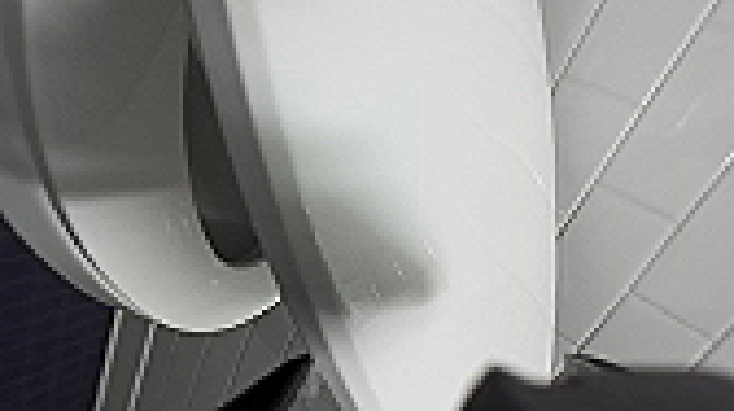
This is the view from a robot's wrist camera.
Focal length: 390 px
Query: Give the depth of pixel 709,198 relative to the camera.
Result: 37.0 centimetres or so.
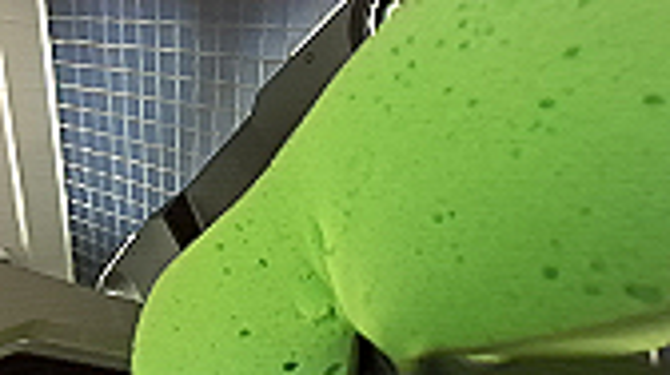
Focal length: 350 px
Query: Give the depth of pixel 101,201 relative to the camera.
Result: 93.2 centimetres or so.
